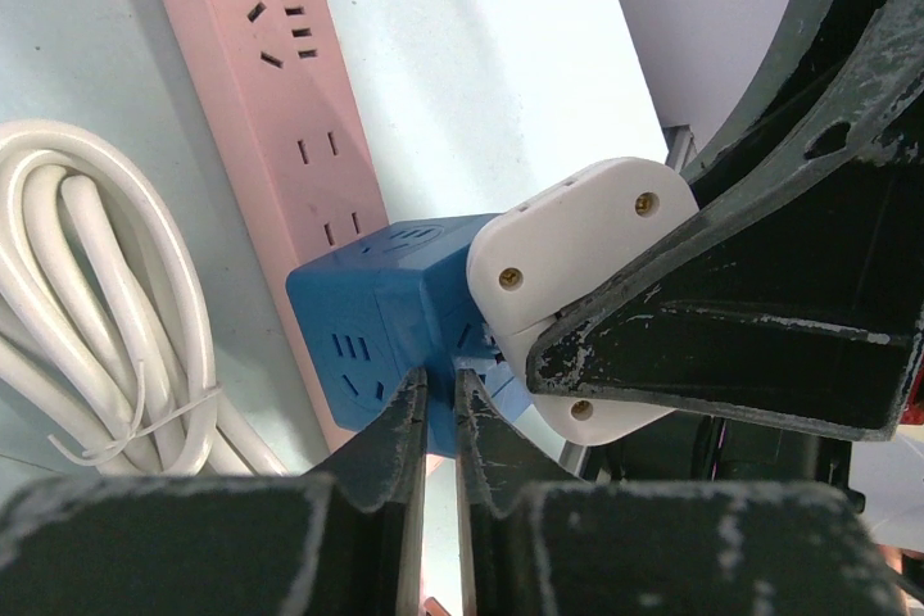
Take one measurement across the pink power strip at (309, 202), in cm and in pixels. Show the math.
True span ≈ 4.8 cm
Edges: (247, 226), (375, 178)
Span in the image = sqrt((375 - 247)^2 + (226 - 178)^2) = 137 px
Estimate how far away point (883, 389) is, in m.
0.121
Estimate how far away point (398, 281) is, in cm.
14.5
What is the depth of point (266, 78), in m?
0.167
